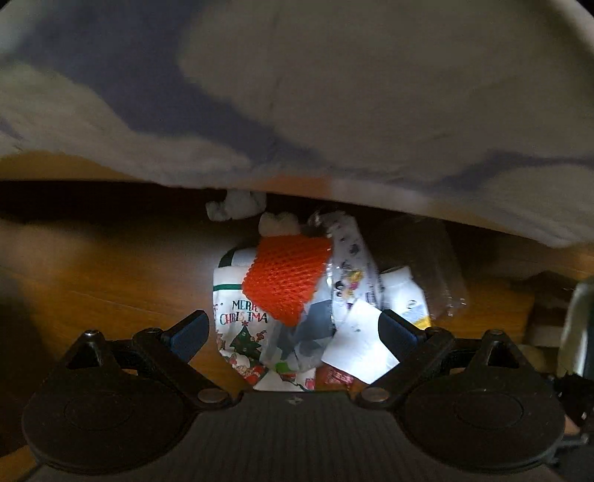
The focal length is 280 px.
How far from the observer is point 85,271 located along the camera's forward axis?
0.322 meters

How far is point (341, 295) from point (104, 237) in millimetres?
329

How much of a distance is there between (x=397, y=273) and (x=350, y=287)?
66 millimetres

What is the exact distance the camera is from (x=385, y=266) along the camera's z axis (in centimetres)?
35.9

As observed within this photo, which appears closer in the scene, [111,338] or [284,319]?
[284,319]

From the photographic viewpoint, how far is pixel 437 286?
0.343m

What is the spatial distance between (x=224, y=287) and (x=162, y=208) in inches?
5.46

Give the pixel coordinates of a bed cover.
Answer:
(334, 92)

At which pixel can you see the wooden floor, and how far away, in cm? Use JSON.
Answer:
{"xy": [111, 281], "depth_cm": 32.6}

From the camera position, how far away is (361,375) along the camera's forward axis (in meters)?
0.302

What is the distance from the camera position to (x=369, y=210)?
363mm

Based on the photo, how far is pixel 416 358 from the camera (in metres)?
0.076

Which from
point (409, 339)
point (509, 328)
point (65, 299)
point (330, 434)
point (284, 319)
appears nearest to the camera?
point (330, 434)

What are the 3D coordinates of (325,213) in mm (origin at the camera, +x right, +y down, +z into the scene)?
(35, -40, 320)

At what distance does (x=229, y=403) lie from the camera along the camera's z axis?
0.190 feet

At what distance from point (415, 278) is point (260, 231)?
0.213m

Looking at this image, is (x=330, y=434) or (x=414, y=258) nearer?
(x=330, y=434)

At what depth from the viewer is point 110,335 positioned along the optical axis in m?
0.320

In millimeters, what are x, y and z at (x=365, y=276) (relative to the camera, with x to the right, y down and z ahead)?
(83, 33, 320)
